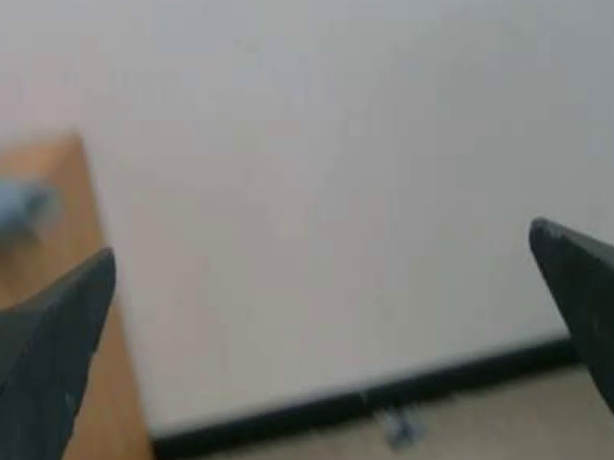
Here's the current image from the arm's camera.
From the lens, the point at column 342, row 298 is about 81.7 centimeters away.
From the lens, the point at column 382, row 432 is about 88.4 centimeters away.
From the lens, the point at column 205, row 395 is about 83.5 centimeters away.
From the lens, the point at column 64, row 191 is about 59.7 centimeters away.
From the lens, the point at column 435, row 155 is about 76.6 centimeters away.
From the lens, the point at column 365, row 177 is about 76.0 centimeters away.
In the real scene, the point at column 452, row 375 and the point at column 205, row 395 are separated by 41.6 centimeters, point to point.
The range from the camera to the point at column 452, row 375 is 89.3 centimeters.
